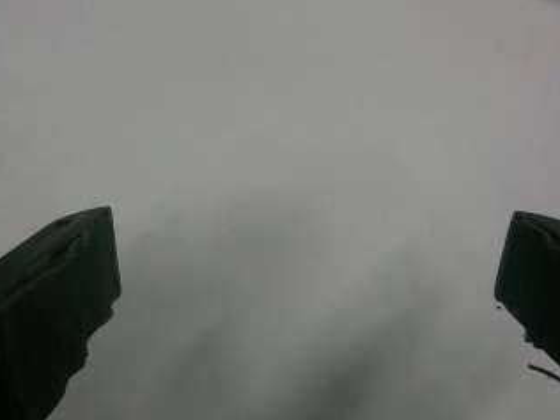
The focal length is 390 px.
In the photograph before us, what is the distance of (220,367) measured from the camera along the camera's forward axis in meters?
0.120

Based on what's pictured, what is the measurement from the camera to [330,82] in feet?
0.639

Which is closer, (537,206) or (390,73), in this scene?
(537,206)

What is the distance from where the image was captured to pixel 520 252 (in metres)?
0.082

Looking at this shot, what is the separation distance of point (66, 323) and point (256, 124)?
4.94 inches

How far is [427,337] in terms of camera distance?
0.131 meters

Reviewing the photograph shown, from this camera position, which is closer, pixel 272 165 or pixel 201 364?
pixel 201 364

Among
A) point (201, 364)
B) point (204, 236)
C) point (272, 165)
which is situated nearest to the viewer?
point (201, 364)

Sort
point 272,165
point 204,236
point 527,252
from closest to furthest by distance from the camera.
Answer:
point 527,252
point 204,236
point 272,165

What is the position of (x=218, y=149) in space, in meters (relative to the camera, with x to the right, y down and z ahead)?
(-0.027, -0.026, 0.166)

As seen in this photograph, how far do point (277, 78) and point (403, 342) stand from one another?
0.442ft

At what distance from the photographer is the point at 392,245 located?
0.148 m

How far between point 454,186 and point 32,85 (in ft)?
0.648

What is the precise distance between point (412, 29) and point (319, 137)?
0.350 ft

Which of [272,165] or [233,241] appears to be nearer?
[233,241]

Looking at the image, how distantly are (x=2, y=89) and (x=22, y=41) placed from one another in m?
0.036

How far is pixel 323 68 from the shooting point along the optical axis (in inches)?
7.90

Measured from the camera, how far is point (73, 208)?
14.5 centimetres

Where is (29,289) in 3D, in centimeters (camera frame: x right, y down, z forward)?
(-4.0, 1.3, 6.0)

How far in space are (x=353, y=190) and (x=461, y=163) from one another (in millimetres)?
54

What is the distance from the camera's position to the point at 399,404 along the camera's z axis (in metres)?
0.119

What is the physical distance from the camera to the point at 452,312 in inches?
5.36

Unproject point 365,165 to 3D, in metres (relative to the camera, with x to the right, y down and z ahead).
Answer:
(0.037, -0.019, 0.168)
